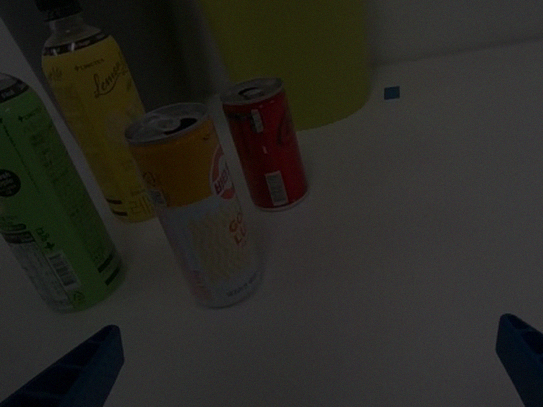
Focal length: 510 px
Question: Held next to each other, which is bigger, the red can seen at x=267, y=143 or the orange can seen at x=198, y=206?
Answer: The orange can.

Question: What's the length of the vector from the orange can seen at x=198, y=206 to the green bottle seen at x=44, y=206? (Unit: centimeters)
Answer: 11.3cm.

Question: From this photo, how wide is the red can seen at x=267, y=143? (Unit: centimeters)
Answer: 5.1cm.

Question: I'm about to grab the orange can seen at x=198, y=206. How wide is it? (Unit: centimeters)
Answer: 5.1cm.

